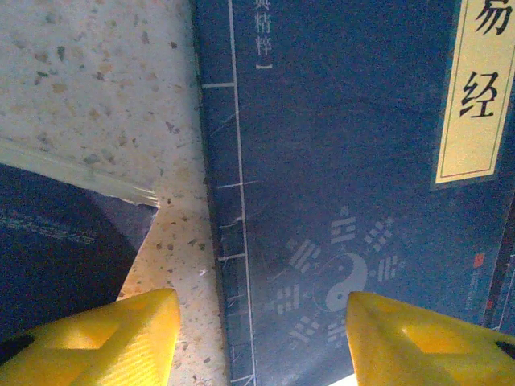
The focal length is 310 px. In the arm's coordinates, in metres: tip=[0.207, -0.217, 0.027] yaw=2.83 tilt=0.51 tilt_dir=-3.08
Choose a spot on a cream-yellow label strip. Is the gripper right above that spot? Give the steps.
Cream-yellow label strip: pixel (479, 88)
Going straight down, the gripper lands at: (249, 292)
Error right in the picture ≈ 0.087 m
Error up in the picture ≈ 0.063 m
Picture right, in the arm's axes = (cos(yaw), sin(yaw)) = (cos(2.83), sin(2.83)) = (-0.952, 0.307)
Picture up, in the arm's axes = (-sin(yaw), cos(yaw)) = (-0.307, -0.952)
Move = error right × picture right + error up × picture up = 0.087 × (-0.952, 0.307) + 0.063 × (-0.307, -0.952) = (-0.102, -0.033) m
Goal = tip + move = (0.207, -0.217) + (-0.102, -0.033) = (0.105, -0.250) m
Length of the move = √((-0.102)² + (-0.033)²) = 0.107 m
Lined up (within 0.02 m)? 0.107 ≥ 0.02, so no
